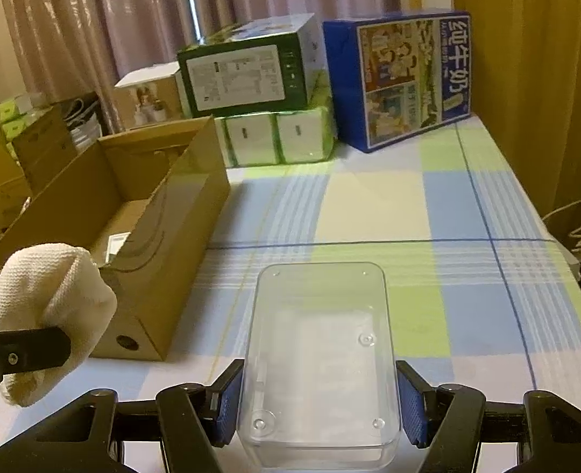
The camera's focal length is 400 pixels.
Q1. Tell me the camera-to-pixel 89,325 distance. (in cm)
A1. 17.9 cm.

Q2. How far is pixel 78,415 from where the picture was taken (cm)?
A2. 7.5 cm.

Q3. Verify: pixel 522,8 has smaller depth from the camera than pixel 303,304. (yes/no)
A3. No.

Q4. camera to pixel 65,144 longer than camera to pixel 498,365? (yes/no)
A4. Yes.

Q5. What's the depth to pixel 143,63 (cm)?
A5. 163.8 cm.

